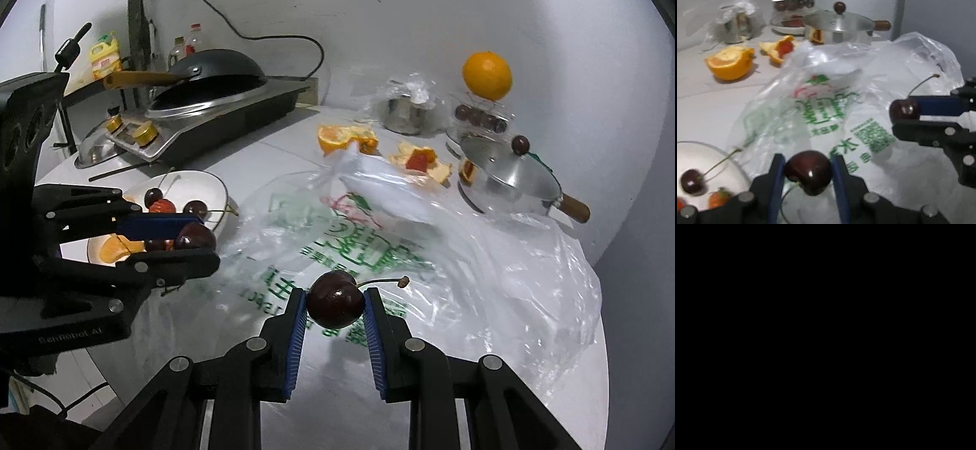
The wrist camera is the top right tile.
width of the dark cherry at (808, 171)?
It measures about 2.7 cm.
